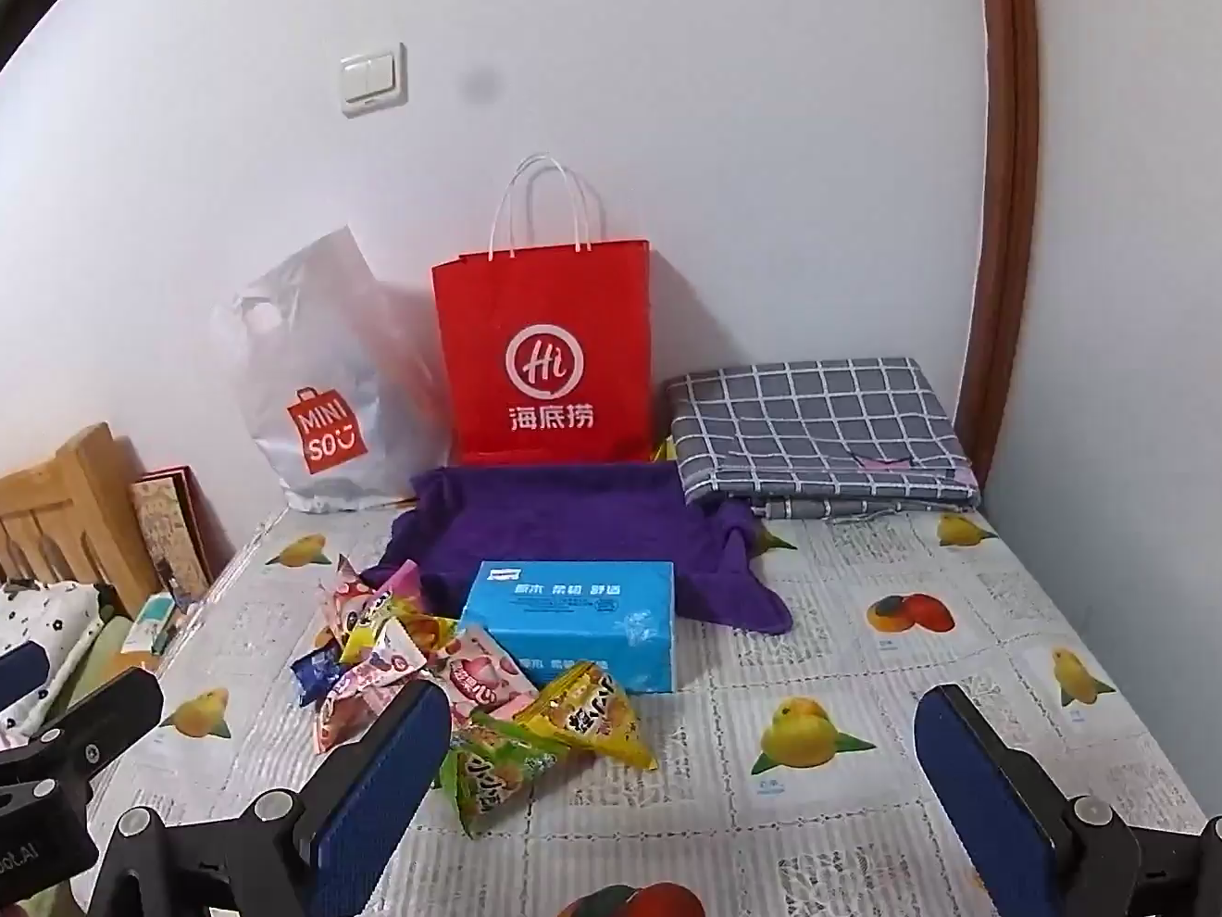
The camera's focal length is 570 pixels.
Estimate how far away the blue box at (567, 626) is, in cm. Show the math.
True span: about 13.5 cm
Endpoints: (479, 626), (672, 627)
Span in the image = sqrt((672 - 479)^2 + (627 - 626)^2) = 193 px
Distance = focal length * true span / span in the image = 570 * 13.5 / 193 = 39.9 cm
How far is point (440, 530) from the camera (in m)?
0.569
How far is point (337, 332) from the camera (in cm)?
49.0
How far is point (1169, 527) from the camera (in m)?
0.431
